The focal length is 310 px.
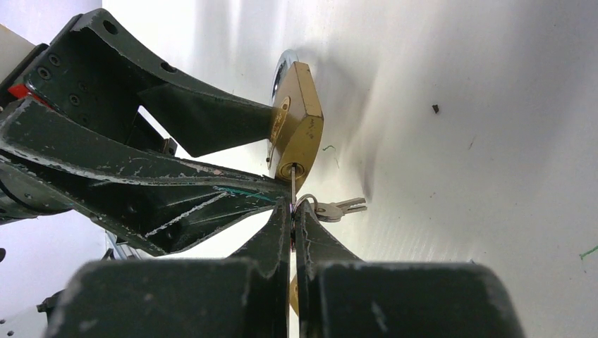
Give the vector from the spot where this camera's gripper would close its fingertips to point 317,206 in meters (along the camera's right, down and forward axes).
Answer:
(0.012, 0.002, 0.003)

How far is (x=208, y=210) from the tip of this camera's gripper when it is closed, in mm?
49

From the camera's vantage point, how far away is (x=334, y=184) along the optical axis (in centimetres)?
20.0

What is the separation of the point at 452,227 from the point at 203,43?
0.28m

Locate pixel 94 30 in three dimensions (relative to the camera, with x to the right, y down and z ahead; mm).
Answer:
(-98, -67, 145)

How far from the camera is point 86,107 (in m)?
0.14

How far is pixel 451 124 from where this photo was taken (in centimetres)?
14.5

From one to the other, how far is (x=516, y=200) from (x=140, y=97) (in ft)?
0.65

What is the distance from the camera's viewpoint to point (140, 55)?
0.16 m

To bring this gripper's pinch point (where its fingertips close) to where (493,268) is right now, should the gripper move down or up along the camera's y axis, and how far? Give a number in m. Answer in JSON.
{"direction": "down", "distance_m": 0.028}

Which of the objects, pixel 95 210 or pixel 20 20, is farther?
pixel 20 20

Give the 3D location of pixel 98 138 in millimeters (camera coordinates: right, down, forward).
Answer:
(-82, -13, 124)

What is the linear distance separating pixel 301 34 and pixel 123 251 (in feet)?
1.96

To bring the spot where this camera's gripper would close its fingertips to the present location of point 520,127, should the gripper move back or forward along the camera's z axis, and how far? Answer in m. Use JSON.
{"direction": "back", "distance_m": 0.024}

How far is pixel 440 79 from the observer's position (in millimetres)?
146

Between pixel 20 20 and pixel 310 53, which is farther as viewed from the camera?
pixel 20 20

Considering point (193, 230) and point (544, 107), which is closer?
point (544, 107)

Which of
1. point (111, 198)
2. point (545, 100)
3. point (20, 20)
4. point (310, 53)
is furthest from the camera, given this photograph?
point (20, 20)

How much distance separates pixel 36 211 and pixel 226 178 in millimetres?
111

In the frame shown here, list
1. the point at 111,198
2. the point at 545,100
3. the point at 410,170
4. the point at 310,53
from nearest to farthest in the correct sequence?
the point at 545,100, the point at 111,198, the point at 410,170, the point at 310,53

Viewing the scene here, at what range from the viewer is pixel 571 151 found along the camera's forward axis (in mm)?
114

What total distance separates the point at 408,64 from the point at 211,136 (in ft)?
0.42

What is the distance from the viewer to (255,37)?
0.807ft

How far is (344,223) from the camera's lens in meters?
0.20

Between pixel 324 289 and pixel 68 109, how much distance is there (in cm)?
15.3

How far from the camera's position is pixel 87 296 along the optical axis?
0.03 metres

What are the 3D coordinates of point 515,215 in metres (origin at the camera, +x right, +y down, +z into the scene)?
(0.093, 0.019, 0.129)
